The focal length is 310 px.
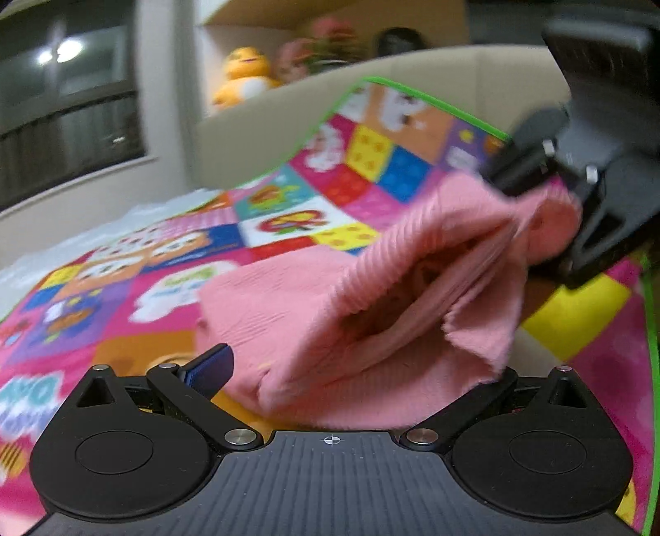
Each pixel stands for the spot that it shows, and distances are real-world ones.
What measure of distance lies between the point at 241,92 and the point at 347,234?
1.098m

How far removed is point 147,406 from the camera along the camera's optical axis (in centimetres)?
8.0

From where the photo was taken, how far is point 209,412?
0.068 meters

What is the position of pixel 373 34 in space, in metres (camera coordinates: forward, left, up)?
(0.985, -0.168, 0.985)

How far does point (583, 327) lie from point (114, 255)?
2.635 feet

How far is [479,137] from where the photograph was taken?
433mm

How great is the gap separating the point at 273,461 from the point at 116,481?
1.29 inches

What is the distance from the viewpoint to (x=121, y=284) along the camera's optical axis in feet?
1.301

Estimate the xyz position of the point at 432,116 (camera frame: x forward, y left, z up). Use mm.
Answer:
(480, -178, 280)

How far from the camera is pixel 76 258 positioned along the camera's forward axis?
573 millimetres

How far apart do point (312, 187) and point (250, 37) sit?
3.948ft

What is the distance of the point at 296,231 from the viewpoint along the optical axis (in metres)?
0.520

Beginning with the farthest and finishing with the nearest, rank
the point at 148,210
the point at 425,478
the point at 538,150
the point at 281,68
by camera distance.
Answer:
the point at 281,68 > the point at 148,210 > the point at 538,150 > the point at 425,478

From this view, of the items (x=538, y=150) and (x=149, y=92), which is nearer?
(x=538, y=150)

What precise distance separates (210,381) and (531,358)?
0.738 ft

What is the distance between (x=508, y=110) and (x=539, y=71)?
0.308 ft

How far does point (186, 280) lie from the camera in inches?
15.08

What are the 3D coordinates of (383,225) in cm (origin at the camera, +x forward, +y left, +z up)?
(50.2, -8.3, 7.9)

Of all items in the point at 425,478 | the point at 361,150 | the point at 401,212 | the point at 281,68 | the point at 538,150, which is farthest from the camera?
the point at 281,68

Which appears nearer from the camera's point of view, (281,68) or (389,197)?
(389,197)

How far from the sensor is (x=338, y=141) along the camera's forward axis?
0.659m

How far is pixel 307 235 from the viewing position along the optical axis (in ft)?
1.633

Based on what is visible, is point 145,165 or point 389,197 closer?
point 389,197
